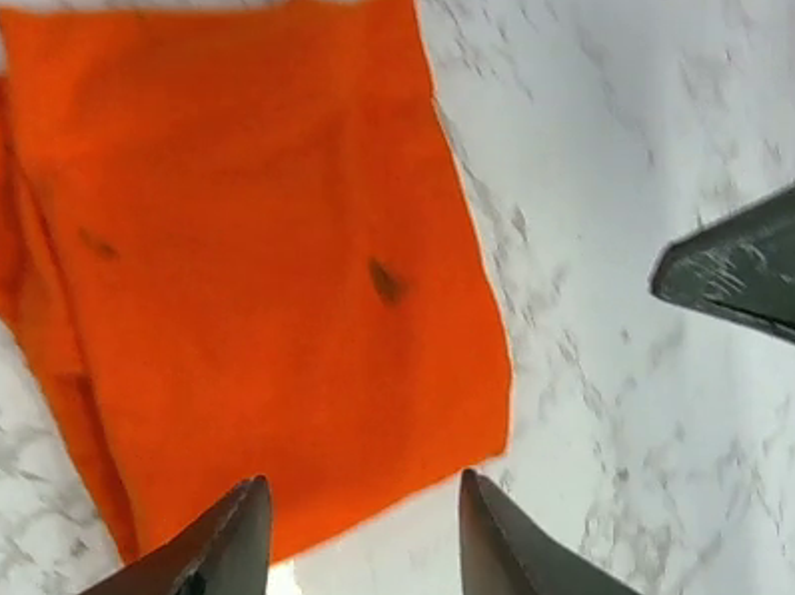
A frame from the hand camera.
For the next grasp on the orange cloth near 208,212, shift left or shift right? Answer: left
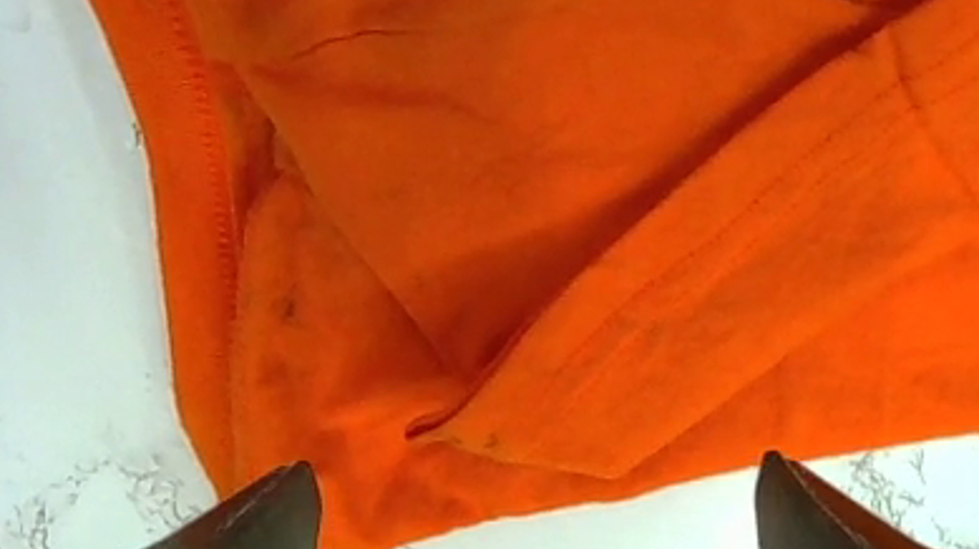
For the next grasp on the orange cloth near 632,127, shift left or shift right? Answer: right
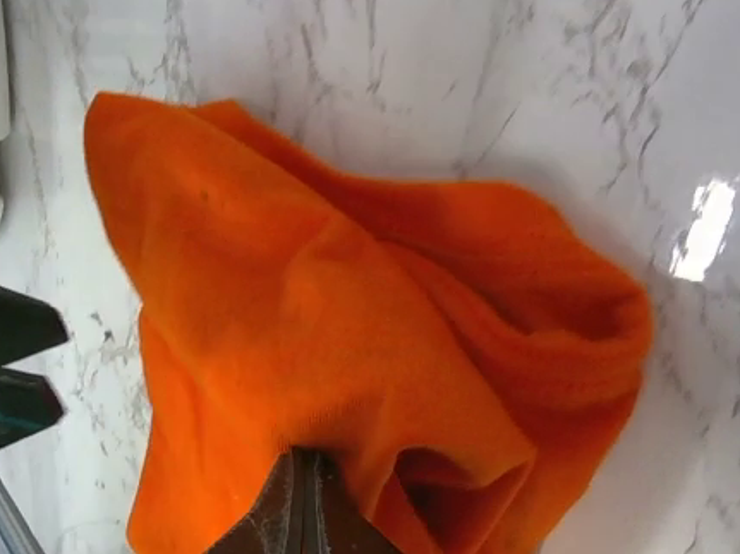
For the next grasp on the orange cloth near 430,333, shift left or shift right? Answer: right
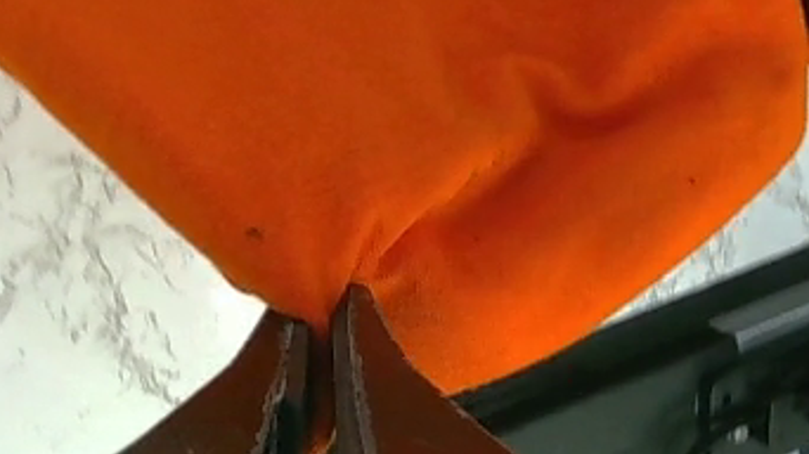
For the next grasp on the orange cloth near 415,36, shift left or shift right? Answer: right
